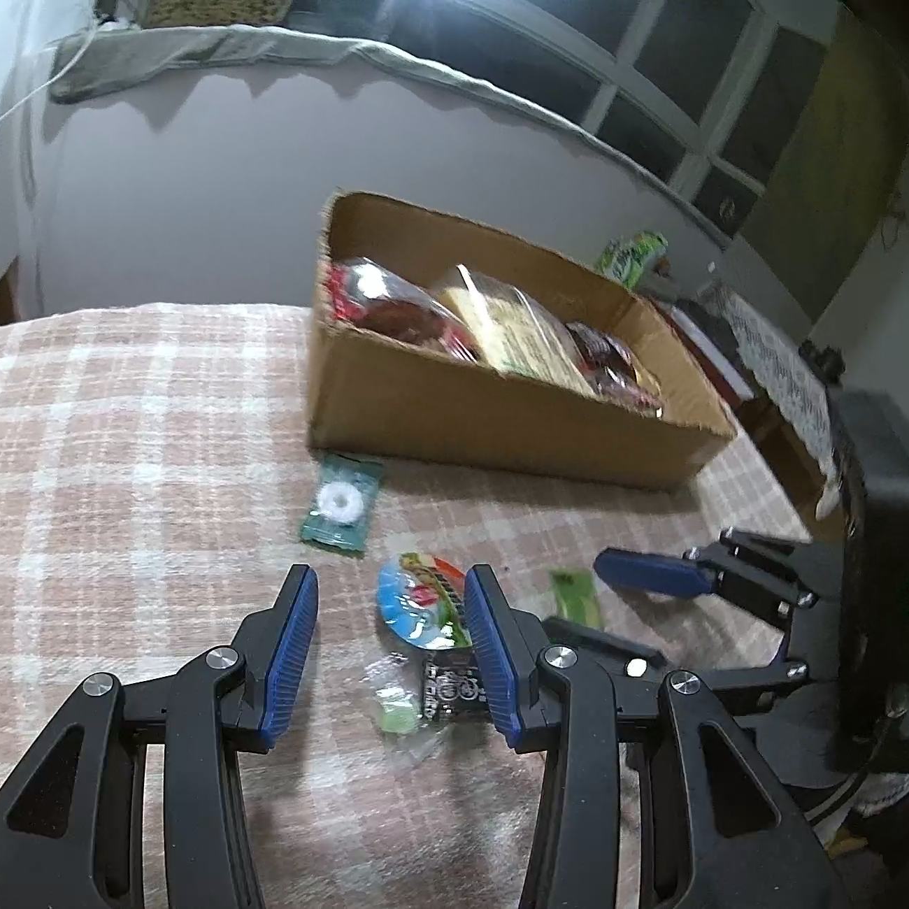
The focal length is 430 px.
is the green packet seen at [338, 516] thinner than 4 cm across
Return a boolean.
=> true
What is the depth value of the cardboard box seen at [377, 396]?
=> Roughly 15.9 cm from the viewpoint.
